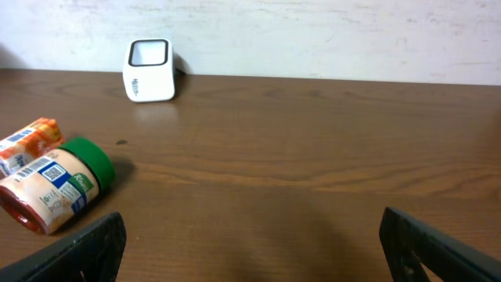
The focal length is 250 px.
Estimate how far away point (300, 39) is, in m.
0.52
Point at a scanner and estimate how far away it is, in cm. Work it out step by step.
Location: (149, 70)
Opposite edges: (123, 70), (175, 70)
Size in pixels = 175 - 123 = 52 px
Real size ~ 8.8 cm
Depth = focal length * real size / size in pixels = 250 * 8.8 / 52 = 42.3 cm
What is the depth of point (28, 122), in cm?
41.7
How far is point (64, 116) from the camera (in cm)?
43.4
